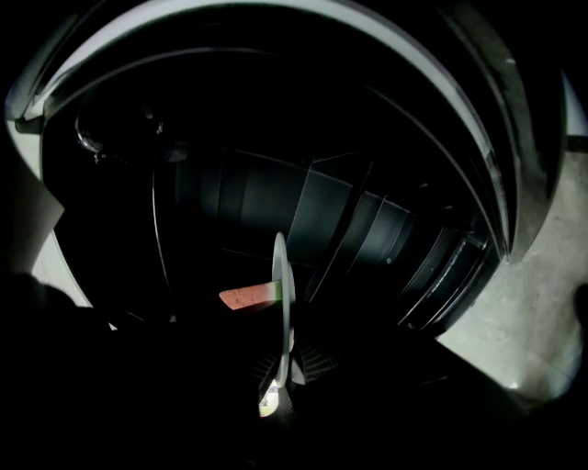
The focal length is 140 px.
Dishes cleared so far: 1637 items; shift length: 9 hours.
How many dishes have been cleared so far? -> So far, 1637 items have been cleared.
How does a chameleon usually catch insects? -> A chameleon catches insects by shooting out its long, sticky tongue.
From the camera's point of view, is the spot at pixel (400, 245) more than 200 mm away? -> yes
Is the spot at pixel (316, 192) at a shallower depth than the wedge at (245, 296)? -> no
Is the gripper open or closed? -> The gripper looks closed on the thin white object.
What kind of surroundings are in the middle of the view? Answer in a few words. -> A dark, glossy black interior
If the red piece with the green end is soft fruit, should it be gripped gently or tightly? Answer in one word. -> Gently
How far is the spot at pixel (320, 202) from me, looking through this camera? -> approximately 325 mm
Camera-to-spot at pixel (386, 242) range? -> approximately 417 mm
